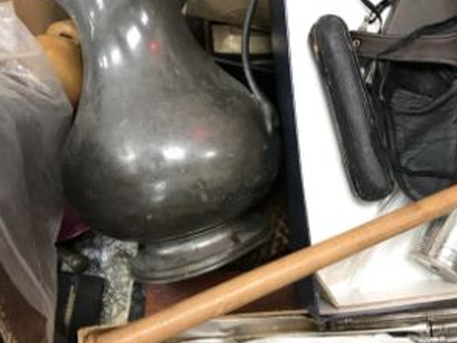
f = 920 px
In real life, the black leather pouch at x=350, y=109 is about 13.7 cm long.
The distance from the camera to the black leather pouch at x=350, y=109 is 66.0 cm.
